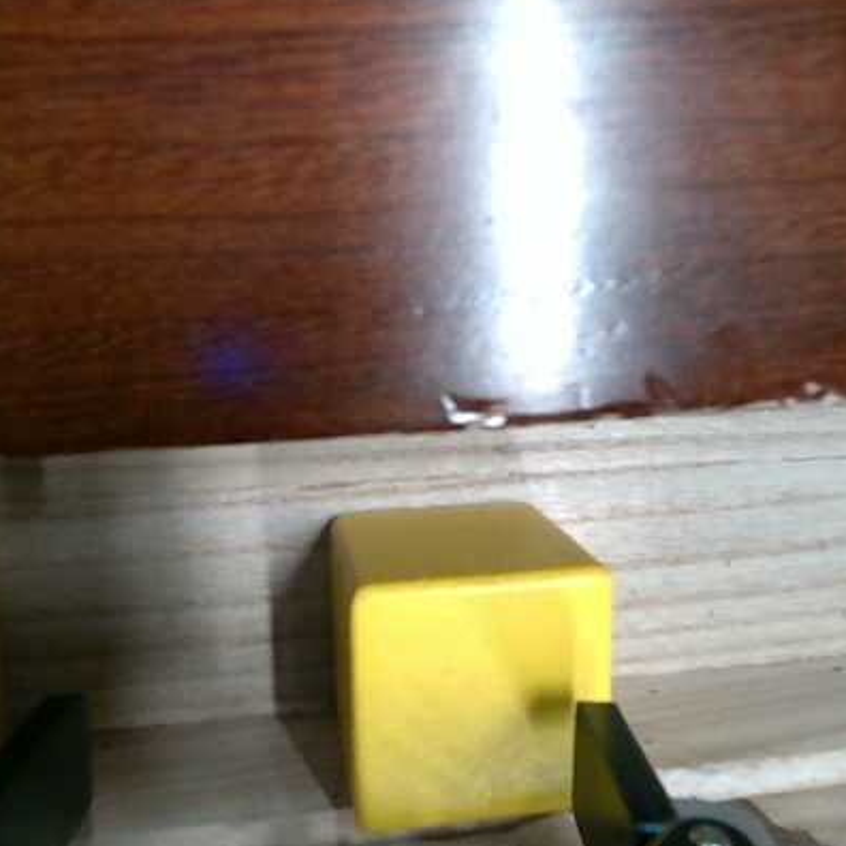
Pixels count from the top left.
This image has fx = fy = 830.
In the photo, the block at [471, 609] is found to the right of the gripper.
